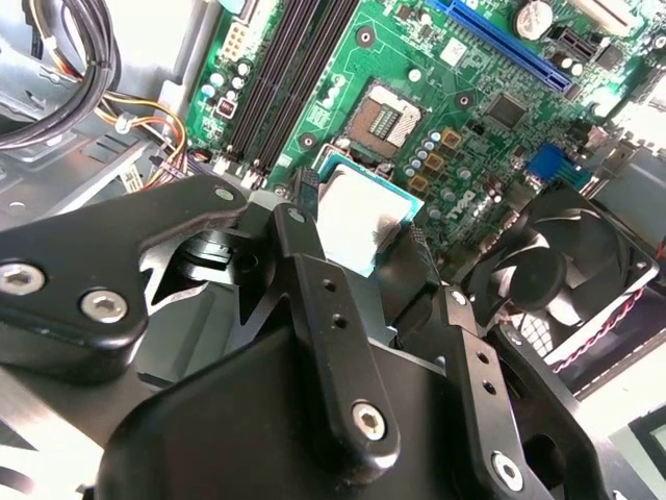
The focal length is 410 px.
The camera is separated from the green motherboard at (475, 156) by 28.5 cm.
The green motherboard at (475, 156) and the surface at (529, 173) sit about 4.1 cm from each other.
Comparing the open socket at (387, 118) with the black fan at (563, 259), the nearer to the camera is the black fan.
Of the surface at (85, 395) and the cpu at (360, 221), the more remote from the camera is the cpu at (360, 221).
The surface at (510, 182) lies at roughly 29.3 cm from the camera.
